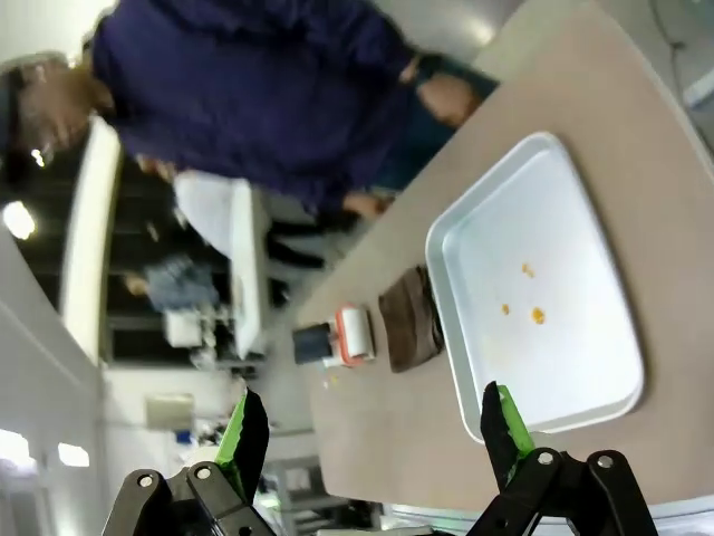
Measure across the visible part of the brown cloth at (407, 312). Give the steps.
Physical size ~ 16.6 cm
Edges: (399, 279), (420, 364)
Size in the image = sqrt((420 - 399)**2 + (364 - 279)**2) = 88 px
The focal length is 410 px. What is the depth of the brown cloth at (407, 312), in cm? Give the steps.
Distance from the camera = focal length * physical size / size in the image = 410 * 16.6 / 88 = 77.3 cm
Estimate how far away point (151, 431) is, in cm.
508.6
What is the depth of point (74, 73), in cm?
57.0
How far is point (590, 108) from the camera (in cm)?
40.6
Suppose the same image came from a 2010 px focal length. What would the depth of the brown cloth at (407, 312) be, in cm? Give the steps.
Distance from the camera = focal length * physical size / size in the image = 2010 * 16.6 / 88 = 379.2 cm
